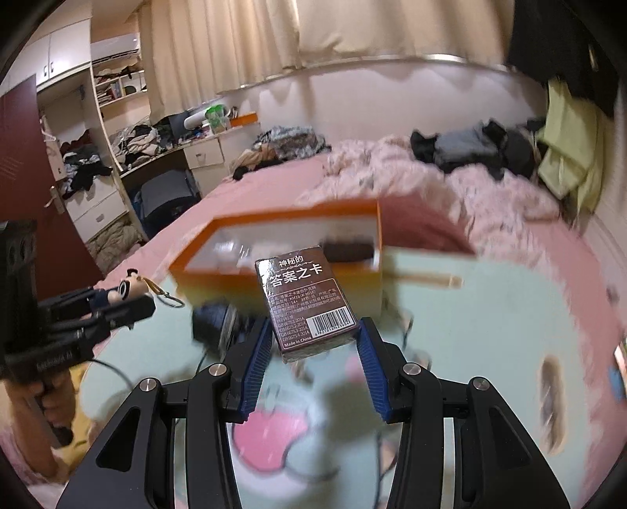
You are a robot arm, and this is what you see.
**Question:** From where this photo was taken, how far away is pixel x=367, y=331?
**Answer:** 10 centimetres

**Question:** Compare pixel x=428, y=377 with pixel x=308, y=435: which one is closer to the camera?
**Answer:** Pixel x=428, y=377

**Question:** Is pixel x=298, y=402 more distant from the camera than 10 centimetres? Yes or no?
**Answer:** Yes

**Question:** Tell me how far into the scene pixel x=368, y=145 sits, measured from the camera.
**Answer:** 107 centimetres

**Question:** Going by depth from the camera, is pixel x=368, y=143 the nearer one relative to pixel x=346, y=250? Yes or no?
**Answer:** No

